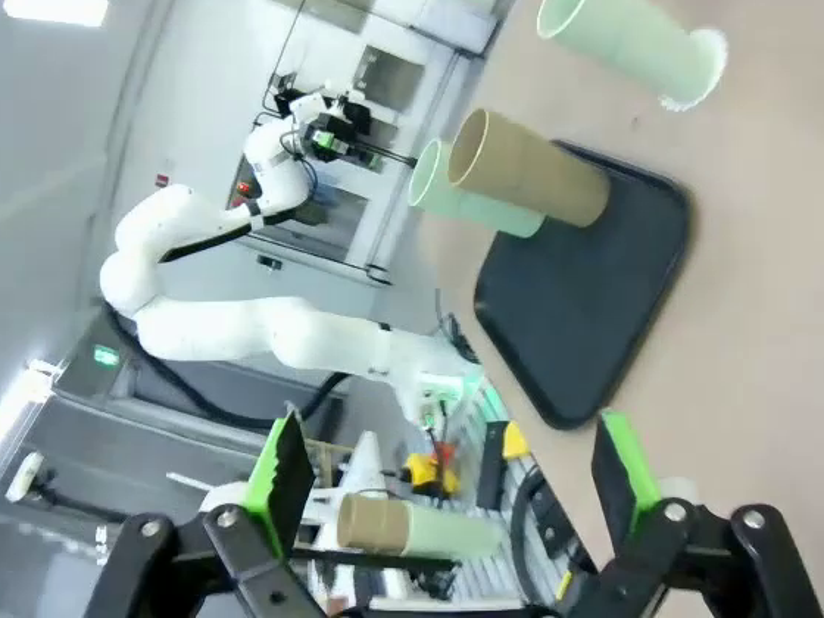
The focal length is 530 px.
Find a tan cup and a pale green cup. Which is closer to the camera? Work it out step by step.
Tan cup: pixel (501, 161), depth ≈ 48.6 cm
Pale green cup: pixel (431, 192), depth ≈ 60.0 cm
Comparison: 48.6 < 60.0
Answer: tan cup
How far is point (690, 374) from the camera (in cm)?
37.8
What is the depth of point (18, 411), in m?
2.704
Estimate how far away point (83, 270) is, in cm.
359.0
